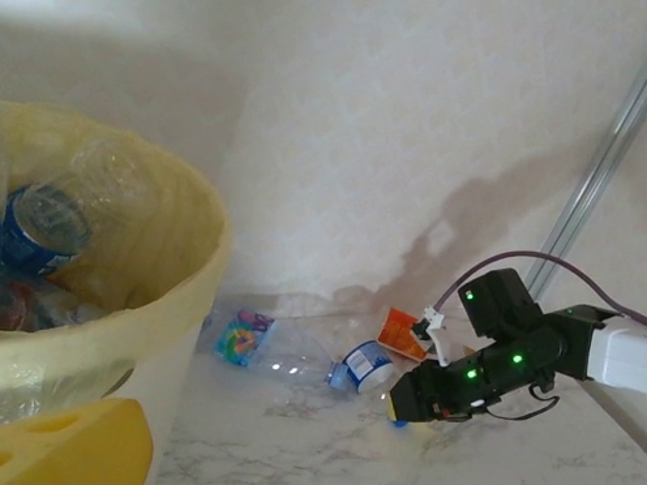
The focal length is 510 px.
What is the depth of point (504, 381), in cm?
54.3
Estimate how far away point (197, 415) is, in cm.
56.0
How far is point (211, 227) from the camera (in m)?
0.34
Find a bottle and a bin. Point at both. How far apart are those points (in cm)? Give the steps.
Bottle: pixel (106, 191), depth ≈ 39.0 cm
Bin: pixel (161, 266), depth ≈ 39.1 cm
Offset in the image plane ≈ 7.2 cm
Depth offset = 39.1 - 39.0 = 0.1 cm
Straight-line distance = √(offset in the image plane² + depth offset²) = √(7.2² + 0.1²) = 7.2 cm
